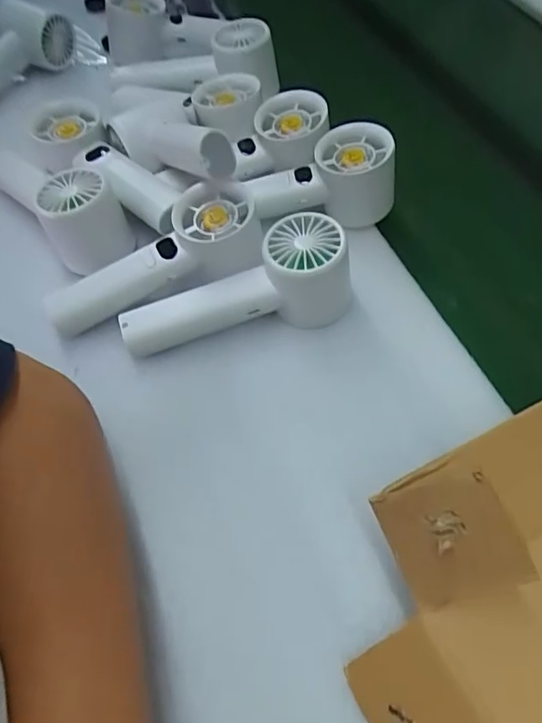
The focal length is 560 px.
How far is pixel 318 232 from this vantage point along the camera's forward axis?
36.0cm

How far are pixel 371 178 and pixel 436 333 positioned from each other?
124 millimetres

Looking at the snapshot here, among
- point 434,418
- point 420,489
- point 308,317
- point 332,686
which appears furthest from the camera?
point 308,317

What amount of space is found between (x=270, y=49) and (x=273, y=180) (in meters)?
0.140

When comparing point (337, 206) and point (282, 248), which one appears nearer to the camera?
point (282, 248)

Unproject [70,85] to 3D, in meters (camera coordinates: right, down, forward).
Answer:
(-0.184, -0.253, 0.508)

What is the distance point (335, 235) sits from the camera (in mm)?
358

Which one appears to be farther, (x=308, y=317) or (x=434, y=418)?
(x=308, y=317)

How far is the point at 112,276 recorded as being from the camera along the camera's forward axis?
374 mm

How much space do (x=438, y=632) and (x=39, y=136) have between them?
427 millimetres

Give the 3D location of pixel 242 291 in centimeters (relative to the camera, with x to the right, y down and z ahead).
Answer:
(-1.9, -4.7, 37.2)

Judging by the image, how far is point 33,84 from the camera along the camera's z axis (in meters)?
0.523

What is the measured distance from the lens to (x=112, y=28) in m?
0.537

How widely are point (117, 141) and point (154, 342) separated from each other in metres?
0.169

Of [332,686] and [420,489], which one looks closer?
[420,489]

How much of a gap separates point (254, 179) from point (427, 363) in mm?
197

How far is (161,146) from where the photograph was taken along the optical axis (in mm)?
394

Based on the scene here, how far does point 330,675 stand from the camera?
27.2 cm

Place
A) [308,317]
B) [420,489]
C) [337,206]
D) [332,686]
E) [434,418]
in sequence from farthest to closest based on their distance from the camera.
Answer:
[337,206] → [308,317] → [434,418] → [332,686] → [420,489]

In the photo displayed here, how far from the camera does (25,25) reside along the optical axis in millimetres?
504

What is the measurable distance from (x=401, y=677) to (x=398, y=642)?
0.052 feet

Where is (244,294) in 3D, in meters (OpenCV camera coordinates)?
(-0.018, -0.045, 0.372)

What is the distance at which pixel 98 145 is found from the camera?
418 mm
